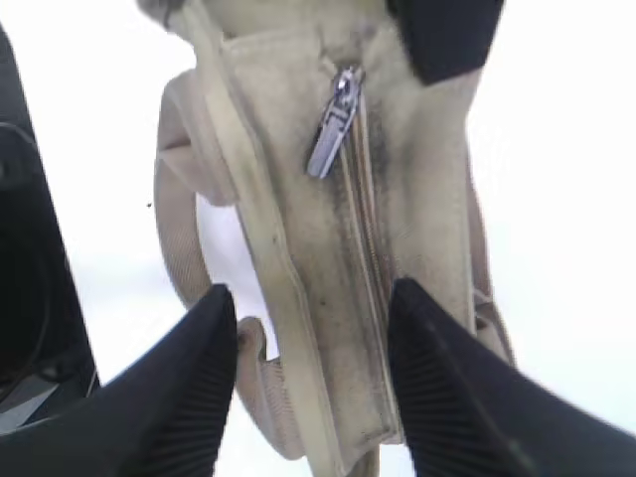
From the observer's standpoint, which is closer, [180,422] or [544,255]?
[180,422]

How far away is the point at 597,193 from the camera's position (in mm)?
434

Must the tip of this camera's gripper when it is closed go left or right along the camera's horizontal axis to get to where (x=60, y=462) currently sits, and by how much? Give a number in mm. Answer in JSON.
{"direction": "left", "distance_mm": 29}

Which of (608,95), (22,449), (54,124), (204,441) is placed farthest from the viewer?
(608,95)

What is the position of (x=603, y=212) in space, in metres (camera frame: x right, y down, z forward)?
(0.252, -0.007, 0.437)

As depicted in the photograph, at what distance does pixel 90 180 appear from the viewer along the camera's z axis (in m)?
0.336

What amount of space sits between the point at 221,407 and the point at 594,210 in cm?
42.8

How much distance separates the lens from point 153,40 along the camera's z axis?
339mm

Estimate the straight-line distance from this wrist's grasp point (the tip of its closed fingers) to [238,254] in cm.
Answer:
24.5

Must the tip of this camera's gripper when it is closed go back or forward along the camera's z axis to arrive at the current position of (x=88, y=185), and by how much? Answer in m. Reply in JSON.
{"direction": "forward", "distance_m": 0.214}

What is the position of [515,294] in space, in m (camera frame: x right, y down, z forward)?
(0.168, 0.064, 0.422)

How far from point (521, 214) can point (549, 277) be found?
6.4 centimetres

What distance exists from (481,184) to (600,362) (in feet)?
0.680

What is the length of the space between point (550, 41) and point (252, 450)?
401mm

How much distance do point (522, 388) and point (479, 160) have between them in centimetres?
34.8

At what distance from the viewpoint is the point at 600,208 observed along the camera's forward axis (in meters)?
0.436

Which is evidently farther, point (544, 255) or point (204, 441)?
point (544, 255)

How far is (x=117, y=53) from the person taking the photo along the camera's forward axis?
0.335 m

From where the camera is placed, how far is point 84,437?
0.207 ft

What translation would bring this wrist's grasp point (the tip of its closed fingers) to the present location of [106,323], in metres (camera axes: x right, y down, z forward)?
(-0.147, 0.046, 0.221)

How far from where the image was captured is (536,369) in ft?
1.419

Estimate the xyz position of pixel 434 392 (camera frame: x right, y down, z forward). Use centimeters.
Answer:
(2.0, 3.0, 8.6)

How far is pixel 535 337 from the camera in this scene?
430 millimetres

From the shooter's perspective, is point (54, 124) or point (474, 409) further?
point (54, 124)

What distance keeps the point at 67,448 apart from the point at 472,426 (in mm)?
52

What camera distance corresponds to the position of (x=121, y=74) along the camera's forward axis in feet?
1.103

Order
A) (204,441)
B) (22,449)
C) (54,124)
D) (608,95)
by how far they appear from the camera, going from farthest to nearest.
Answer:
(608,95)
(54,124)
(204,441)
(22,449)
